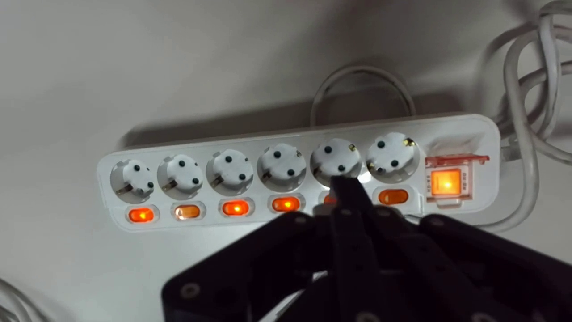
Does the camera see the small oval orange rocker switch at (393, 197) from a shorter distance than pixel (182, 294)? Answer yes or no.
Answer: No.
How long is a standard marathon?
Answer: A standard marathon is about 42.2 kilometres long.
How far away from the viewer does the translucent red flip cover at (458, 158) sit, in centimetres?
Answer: 22.1
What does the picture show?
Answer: A black gripper is over a white power strip with a row of sockets and orange switches, lying on a pale surface with cables around it.
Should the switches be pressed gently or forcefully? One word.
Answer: Gently
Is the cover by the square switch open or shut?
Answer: Flipped open
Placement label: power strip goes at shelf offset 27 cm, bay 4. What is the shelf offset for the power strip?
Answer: The shelf offset is 27 cm.
